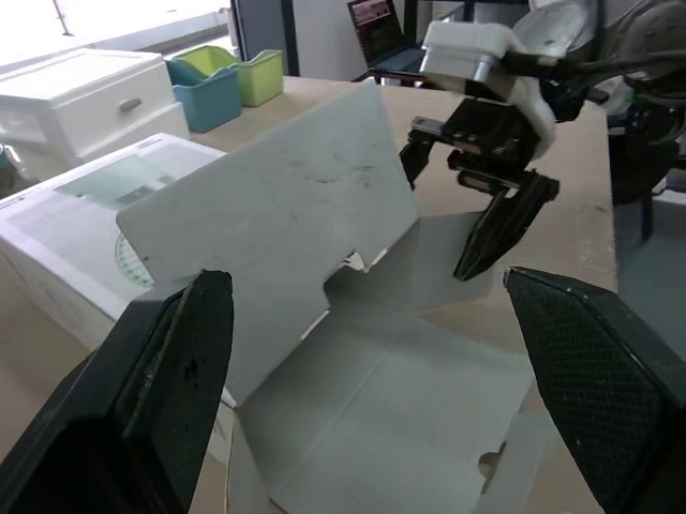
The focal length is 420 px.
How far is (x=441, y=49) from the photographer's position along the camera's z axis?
0.21 metres

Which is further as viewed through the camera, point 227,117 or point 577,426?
point 227,117

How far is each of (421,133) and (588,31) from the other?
4.70 inches

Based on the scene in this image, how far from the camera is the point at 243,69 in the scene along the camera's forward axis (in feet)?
1.99

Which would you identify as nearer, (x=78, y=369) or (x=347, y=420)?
(x=78, y=369)

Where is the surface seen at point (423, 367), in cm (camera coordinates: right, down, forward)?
(4.9, 6.8, 25.4)

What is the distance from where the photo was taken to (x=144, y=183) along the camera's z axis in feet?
0.96

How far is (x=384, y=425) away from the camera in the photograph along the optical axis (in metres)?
0.23

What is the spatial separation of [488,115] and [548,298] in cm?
19.2

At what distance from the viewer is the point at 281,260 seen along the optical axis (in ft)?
0.59

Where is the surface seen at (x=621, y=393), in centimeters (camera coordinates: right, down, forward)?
(4.2, 2.1, 6.3)

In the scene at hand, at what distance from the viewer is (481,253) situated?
237 mm

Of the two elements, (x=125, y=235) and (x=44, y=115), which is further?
(x=44, y=115)

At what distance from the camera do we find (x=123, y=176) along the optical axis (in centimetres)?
30.2

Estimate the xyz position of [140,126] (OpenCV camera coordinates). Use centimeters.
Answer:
(-23.1, -14.7, 47.7)

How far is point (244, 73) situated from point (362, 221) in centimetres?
49.6

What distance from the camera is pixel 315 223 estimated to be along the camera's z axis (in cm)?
19.1

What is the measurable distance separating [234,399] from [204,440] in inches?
3.86

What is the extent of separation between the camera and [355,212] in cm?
20.7

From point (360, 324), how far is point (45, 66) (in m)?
0.48

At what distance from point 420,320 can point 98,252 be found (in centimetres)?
20.0

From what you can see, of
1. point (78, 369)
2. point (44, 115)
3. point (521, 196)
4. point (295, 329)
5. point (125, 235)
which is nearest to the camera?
point (78, 369)

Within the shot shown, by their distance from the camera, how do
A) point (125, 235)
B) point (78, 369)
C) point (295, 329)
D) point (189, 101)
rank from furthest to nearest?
1. point (189, 101)
2. point (295, 329)
3. point (125, 235)
4. point (78, 369)
